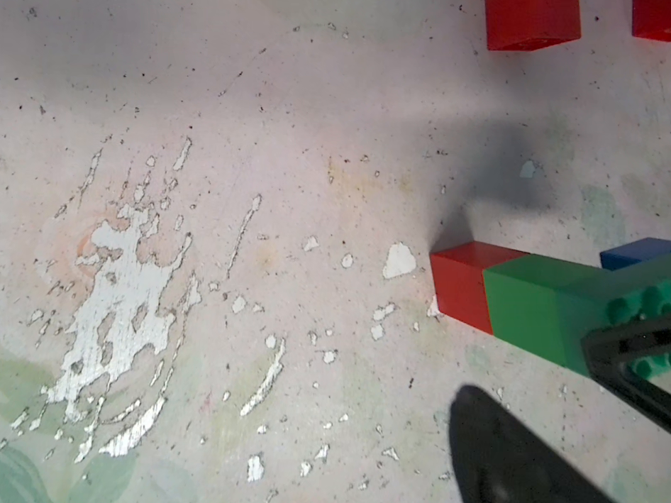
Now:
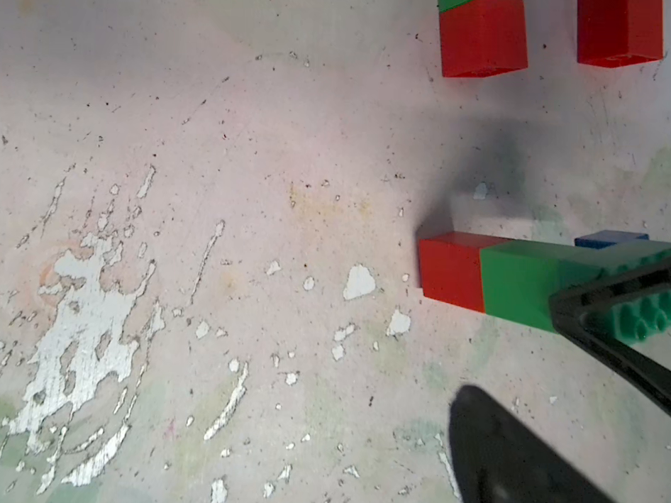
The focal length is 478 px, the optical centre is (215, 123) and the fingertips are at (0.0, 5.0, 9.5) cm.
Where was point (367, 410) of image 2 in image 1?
[406, 392]
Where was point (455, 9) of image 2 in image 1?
out of view
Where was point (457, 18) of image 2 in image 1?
out of view
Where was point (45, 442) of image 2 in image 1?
[82, 411]
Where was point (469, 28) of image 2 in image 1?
out of view
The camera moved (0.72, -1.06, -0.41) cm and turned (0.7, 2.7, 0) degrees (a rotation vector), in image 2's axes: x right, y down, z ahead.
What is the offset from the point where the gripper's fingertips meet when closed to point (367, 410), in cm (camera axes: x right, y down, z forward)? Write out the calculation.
Same point in image 1: (406, 392)
Lens distortion: small
Corrected for the turn = (406, 392) rotated by (-0.7, -2.7, 0) degrees = (382, 395)
Parallax in x = 382 - 367 = 15 px
Pixels from centre = 382 - 215 = 167 px
Depth = (focal length × move right - pixels from centre × move ahead) / parallax = (478 × 0.72 - 167 × (-0.41)) / 15 = (344.16 - (-68.47)) / 15 = 412.63 / 15 = 27.5 cm
Right of the camera ≈ 8.8 cm
Down from the camera ≈ 15.4 cm
Offset = (right, down, depth) - fingertips = (8.8, 15.4, 27.5) - (0.0, 5.0, 9.5) = (8.8, 10.4, 18.0) cm
Would closing now pinch that exact spot? no
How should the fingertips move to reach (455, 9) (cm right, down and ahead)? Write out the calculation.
Same point in image 1: out of view, so can't triangulate
Estimated depth ≈ 28.5 cm
Right of the camera ≈ 14.3 cm
Down from the camera ≈ -6.4 cm
Offset = (right, down, depth) - fingertips = (14.3, -6.4, 28.5) - (0.0, 5.0, 9.5) = (14.3, -11.4, 19.0) cm
Would closing now pinch that exact spot? no
